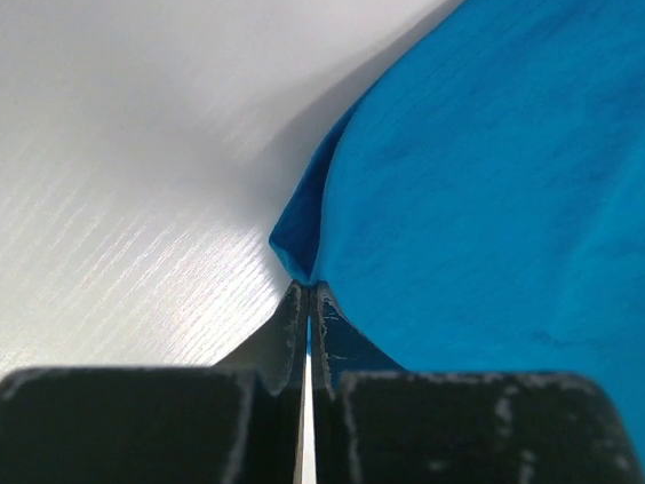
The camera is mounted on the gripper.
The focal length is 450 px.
what's the real distance the blue cloth at (495, 176) to the spot at (4, 46)
Reply in plain English. Answer: About 18.9 centimeters apart.
what's the real distance the spot at (162, 201) to the spot at (518, 185)
Reply in plain English. Answer: About 15.5 centimeters apart.
what's the real distance the spot at (446, 70) to the spot at (299, 183)
Reply in plain English. Answer: About 7.4 centimeters apart.
what's the real distance the spot at (482, 307) to the spot at (197, 333)
Reply in plain English. Answer: About 14.0 centimeters apart.
between the spot at (482, 307) and the spot at (299, 183) which is further from camera
Reply in plain English. Answer: The spot at (482, 307) is farther.
